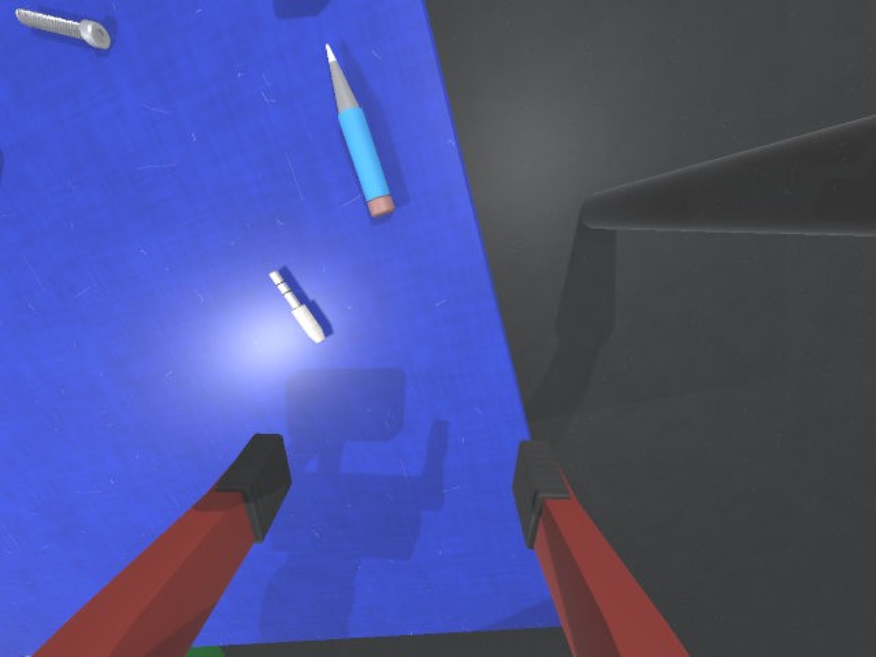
- what correction lines the end effector up with the plug? horizontal and vertical
[cm] Roughly is fine. Answer in JSON. Positive means right and up.
- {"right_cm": -9, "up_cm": 1}
- what correction lines the end effector up with the bolt? horizontal and vertical
[cm] Roughly is fine. Answer in JSON. Positive means right and up.
- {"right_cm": -21, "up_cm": 18}
- what correction lines the end effector up with the marker? horizontal and vertical
[cm] Roughly is fine. Answer in JSON. Positive means right and up.
- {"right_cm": -3, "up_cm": 11}
- what correction lines the end effector up with the point at <455, 630>? horizontal and vertical
[cm] Roughly is fine. Answer in JSON. Use signs: + is right and up.
- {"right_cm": 3, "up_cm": -32}
- what correction lines the end effector up with the point at <303, 515>? horizontal and vertical
[cm] Roughly is fine. Answer in JSON. Use signs: + is right and up.
- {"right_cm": -11, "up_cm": -19}
- State the distance between the gripper fingertips and the point at <404, 456>. [cm] Roughly is fine. Answer in JSON.
- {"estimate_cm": 17}
- How far is the plug beyond where the jaws currently end, along the gripper axis? [cm] Roughly is fine. Answer in JSON.
- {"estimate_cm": 13}
